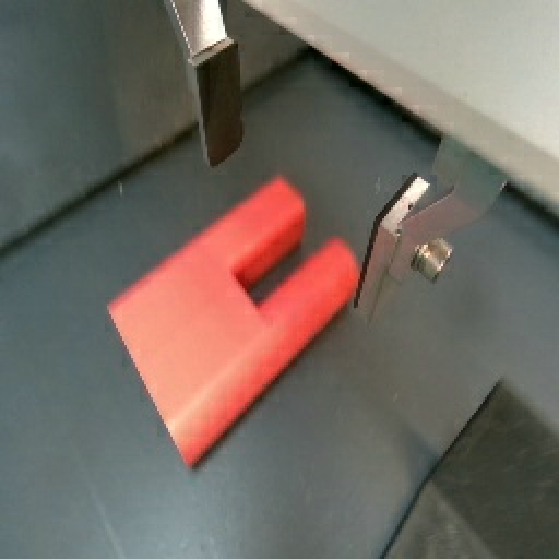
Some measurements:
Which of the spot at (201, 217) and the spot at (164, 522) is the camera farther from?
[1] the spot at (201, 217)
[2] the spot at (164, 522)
[1]
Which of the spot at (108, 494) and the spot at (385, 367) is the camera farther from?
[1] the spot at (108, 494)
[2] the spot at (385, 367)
[2]
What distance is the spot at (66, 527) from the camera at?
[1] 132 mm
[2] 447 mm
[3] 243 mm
[1]
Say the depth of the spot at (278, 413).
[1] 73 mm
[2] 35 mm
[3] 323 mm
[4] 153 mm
[4]
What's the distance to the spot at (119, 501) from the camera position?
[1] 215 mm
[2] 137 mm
[2]
